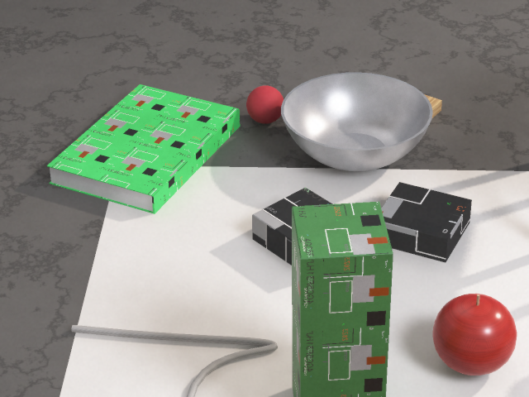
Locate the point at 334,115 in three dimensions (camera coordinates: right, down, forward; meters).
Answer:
(0.078, -0.093, 1.486)

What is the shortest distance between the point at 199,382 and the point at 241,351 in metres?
0.051

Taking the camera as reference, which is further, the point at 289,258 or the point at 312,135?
the point at 312,135

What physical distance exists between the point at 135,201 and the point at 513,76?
0.504 m

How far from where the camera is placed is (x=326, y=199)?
54.29 inches

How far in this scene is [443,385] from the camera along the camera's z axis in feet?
3.761

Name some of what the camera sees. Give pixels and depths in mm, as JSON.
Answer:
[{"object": "box", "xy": [425, 221], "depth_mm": 1295}, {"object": "book", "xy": [145, 148], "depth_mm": 1423}]

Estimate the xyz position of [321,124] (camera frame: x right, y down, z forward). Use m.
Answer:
(0.064, -0.082, 1.477)

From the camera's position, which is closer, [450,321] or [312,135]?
[450,321]

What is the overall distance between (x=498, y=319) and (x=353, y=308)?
0.170 meters

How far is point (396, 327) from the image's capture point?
121.0 cm

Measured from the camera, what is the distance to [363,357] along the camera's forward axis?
104.3 centimetres

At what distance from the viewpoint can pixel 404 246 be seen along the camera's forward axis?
129.9 cm

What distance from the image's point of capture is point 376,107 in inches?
58.50

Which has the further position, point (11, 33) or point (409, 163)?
point (11, 33)

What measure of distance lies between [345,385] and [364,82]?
0.514 meters

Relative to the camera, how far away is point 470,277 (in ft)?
4.162

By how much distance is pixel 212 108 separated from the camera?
1.488 m
